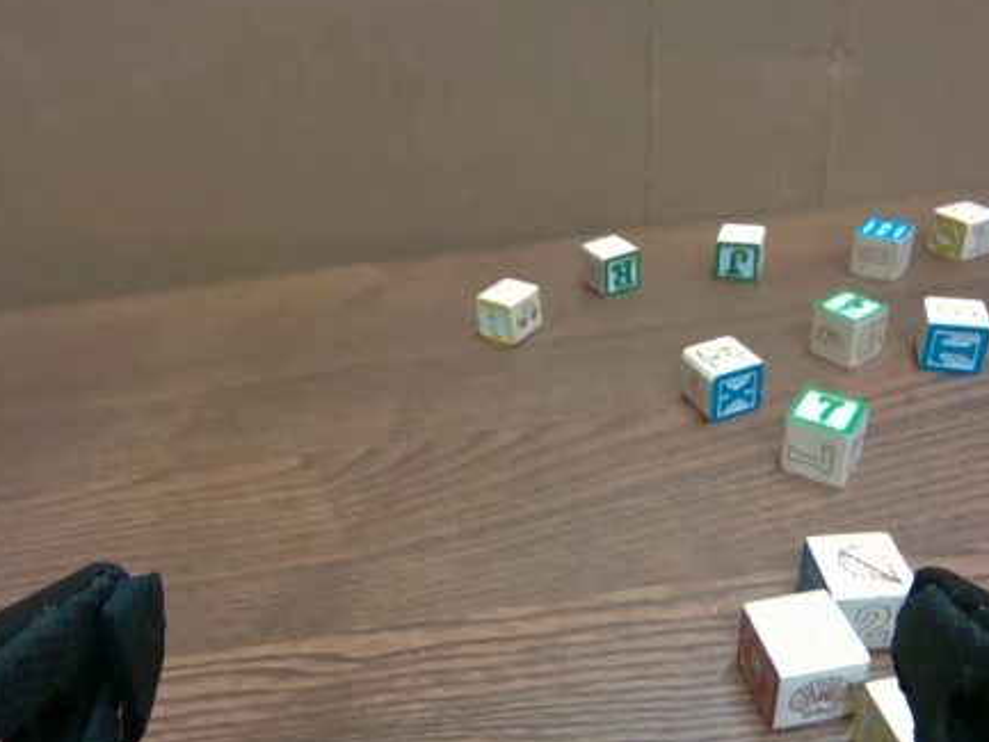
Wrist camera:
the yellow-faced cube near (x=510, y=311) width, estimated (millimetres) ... 39
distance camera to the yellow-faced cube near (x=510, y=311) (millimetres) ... 463
